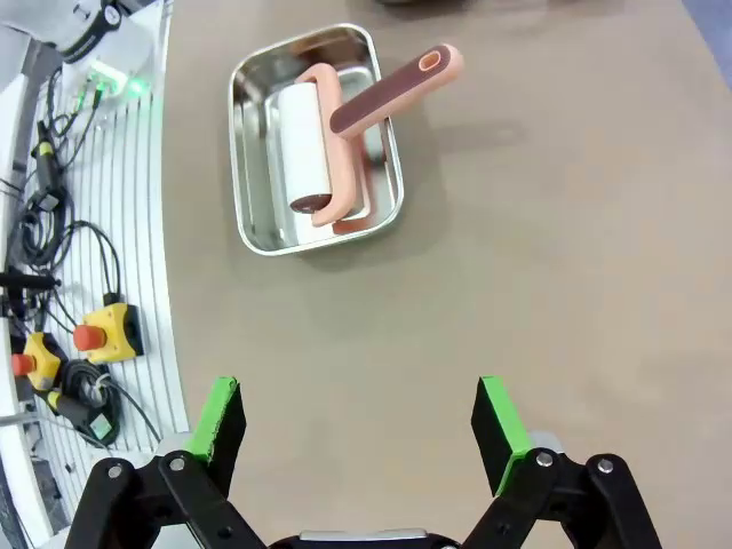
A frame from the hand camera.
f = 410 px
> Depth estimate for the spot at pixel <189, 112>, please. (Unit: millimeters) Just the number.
391
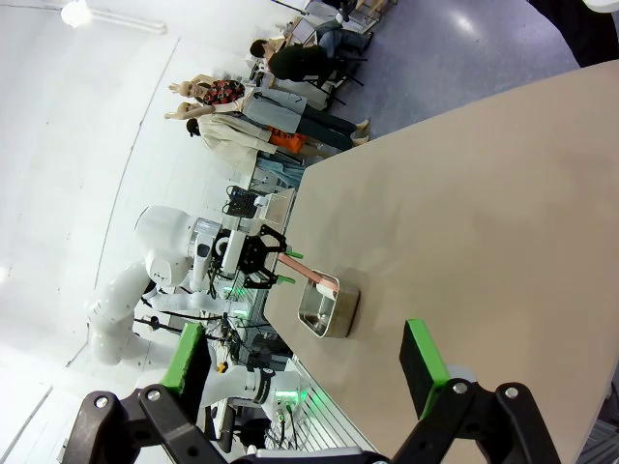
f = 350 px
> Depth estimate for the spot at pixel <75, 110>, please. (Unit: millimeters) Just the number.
4117
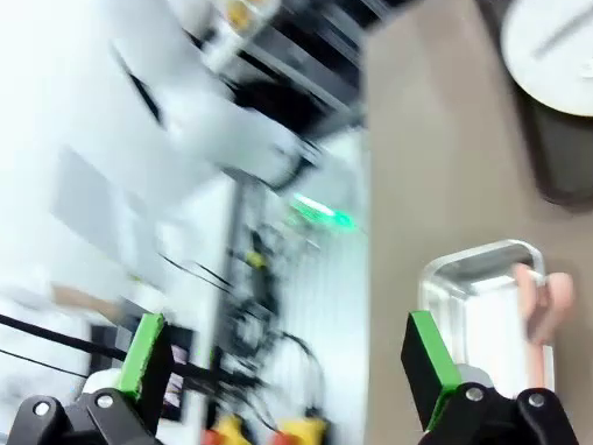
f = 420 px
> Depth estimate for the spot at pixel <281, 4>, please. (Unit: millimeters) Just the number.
1542
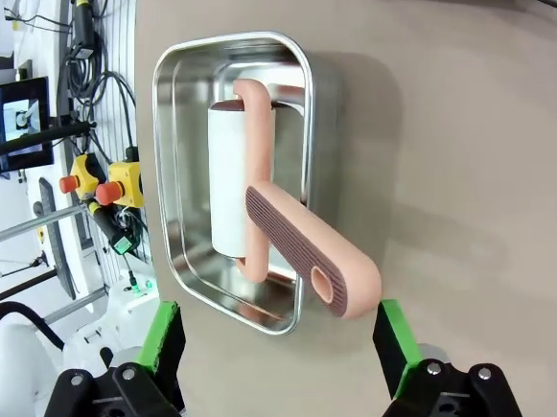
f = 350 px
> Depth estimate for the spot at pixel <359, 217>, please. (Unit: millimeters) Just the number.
222
